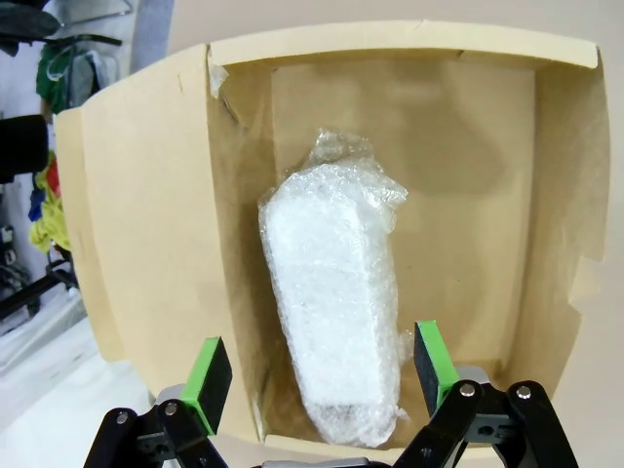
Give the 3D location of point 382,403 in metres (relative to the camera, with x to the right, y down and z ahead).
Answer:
(0.040, 0.097, 0.193)

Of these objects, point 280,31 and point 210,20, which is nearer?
point 280,31

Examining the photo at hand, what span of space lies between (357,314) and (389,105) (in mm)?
130

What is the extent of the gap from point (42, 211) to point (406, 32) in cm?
148.8

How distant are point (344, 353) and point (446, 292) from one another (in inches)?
3.99

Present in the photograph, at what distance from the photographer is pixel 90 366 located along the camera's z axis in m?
1.143

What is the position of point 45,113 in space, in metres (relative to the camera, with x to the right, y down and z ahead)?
(-1.092, -0.511, 1.070)

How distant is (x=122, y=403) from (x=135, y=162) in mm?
1592

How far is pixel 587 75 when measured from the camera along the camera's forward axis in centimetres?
12.0

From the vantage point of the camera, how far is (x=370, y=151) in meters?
0.222

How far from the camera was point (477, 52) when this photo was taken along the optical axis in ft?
0.410

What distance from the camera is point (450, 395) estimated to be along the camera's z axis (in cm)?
9.1

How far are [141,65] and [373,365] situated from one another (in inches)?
54.94

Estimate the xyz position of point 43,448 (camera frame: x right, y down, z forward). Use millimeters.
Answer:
(-958, 736, 813)

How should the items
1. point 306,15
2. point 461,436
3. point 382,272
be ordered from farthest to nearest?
point 306,15 → point 382,272 → point 461,436

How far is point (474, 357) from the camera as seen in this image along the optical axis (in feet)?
0.835

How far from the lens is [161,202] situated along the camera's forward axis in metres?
0.182

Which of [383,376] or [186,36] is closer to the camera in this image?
[383,376]

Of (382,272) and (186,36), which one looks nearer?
(382,272)

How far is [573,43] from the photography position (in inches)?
4.01

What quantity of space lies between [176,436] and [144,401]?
180.6 cm

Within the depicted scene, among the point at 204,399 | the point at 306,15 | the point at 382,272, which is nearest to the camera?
the point at 204,399

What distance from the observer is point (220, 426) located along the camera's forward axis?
0.714ft
